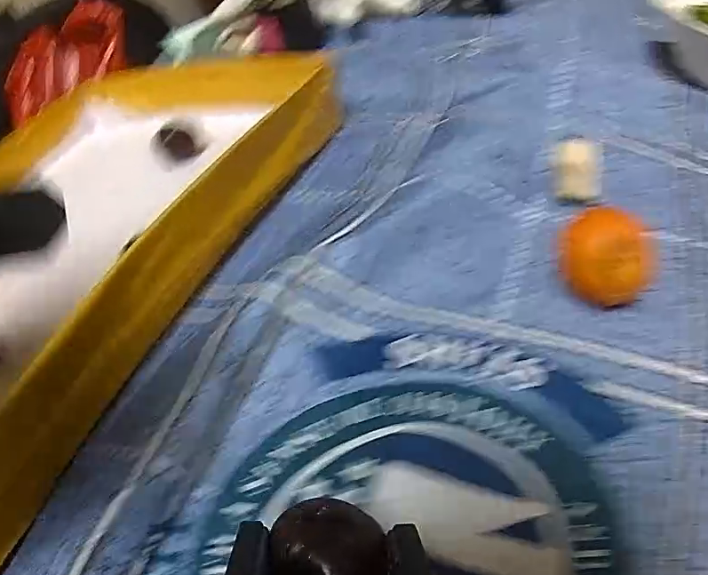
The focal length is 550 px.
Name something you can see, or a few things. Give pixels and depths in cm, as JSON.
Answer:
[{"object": "dark round fruit", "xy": [330, 568], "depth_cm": 9.7}, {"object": "tray", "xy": [153, 246], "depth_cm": 19.0}, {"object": "oranges", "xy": [608, 252], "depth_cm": 16.2}]

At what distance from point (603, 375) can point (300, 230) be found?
5.32 inches

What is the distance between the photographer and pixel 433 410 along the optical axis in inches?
6.10

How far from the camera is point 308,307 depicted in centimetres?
18.9

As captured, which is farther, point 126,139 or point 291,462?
point 126,139

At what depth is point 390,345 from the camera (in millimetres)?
176

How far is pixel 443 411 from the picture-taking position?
15.4cm

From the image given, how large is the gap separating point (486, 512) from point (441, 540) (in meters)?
0.014

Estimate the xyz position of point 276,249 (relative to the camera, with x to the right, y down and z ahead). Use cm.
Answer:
(-3.2, -1.6, 22.8)

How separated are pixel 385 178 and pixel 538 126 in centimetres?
9.0

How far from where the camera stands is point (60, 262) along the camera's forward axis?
0.258 meters

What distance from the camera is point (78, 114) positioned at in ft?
1.252

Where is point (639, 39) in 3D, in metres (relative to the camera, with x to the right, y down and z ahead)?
(0.226, -0.210, 0.365)

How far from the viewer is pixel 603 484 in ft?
0.418

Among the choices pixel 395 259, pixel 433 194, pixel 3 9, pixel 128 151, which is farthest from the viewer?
pixel 3 9

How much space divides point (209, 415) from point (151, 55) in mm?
1395

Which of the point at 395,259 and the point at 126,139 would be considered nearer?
the point at 395,259

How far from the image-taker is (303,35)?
433 mm
